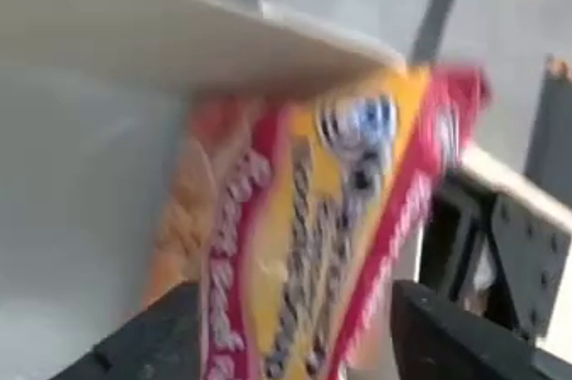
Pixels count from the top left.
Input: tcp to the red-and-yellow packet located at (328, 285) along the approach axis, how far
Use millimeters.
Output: 36 millimetres
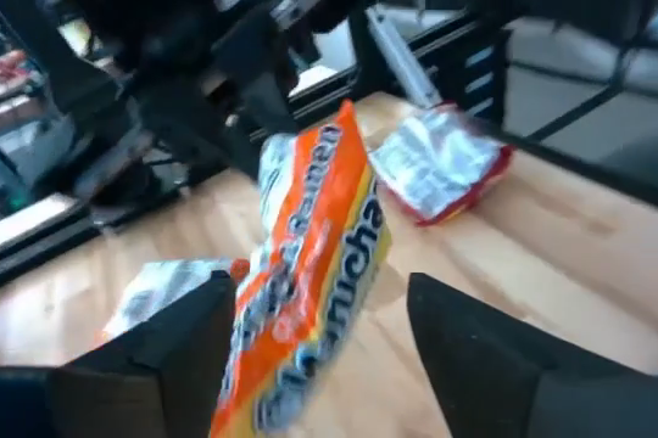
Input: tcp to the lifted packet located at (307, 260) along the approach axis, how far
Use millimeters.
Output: 15 millimetres
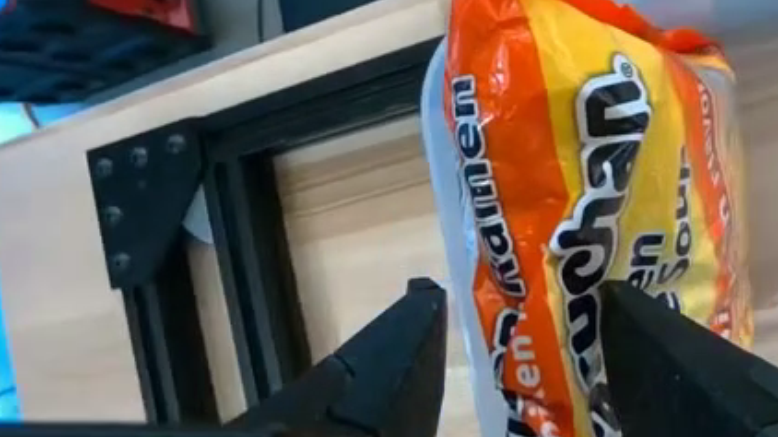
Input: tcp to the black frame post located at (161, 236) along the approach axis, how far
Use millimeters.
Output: 123 millimetres
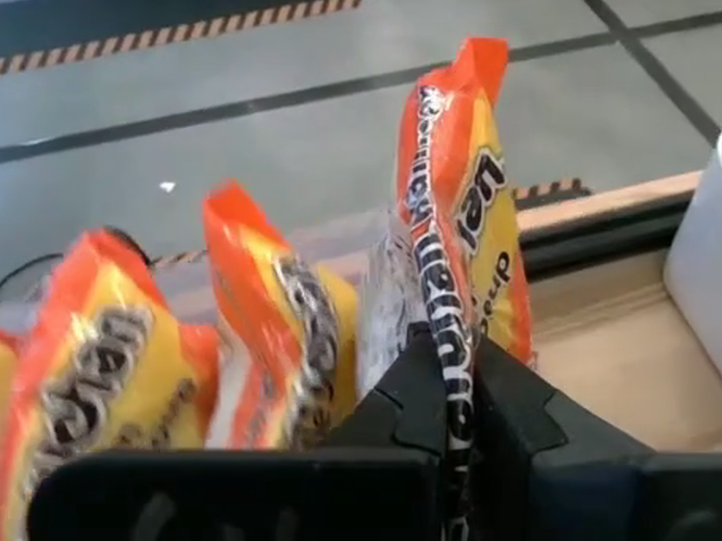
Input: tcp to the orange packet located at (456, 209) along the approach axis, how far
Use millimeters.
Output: 13 millimetres
